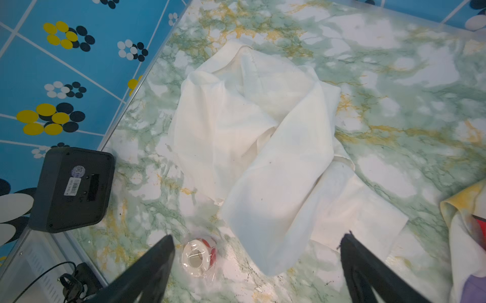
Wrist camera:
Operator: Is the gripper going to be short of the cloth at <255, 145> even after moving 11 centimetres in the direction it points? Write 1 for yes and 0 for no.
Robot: 1
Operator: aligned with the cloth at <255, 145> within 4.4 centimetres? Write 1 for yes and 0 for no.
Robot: 1
